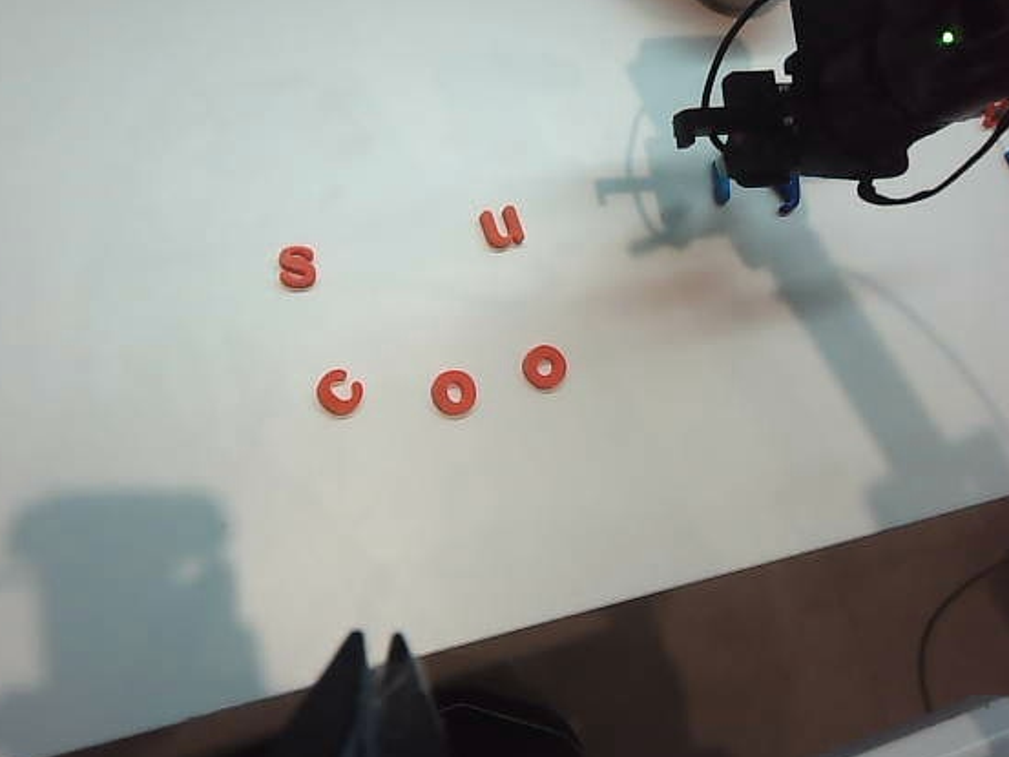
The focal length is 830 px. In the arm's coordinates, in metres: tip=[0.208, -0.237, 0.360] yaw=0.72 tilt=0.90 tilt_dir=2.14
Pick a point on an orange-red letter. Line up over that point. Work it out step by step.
Orange-red letter: at (296, 258)
Spot straight below the gripper: (297, 661)
Gap right in the image ≈ -0.021 m
Gap up in the image ≈ 0.206 m
Image right, in the arm's axes = (cos(yaw), sin(yaw)) = (cos(0.72), sin(0.72)) = (0.752, 0.659)
Image up, in the arm's axes = (-sin(yaw), cos(yaw)) = (-0.659, 0.752)
Move = gap right · image right + gap up · image up = -0.021 · (0.752, 0.659) + 0.206 · (-0.659, 0.752) = (-0.152, 0.141) m
Goal = tip + move = (0.208, -0.237) + (-0.152, 0.141) = (0.056, -0.096) m
Length of the move = √((-0.152)² + 0.141²) = 0.207 m
Lined up already (within 0.02 m)? 0.207 ≥ 0.02, so no
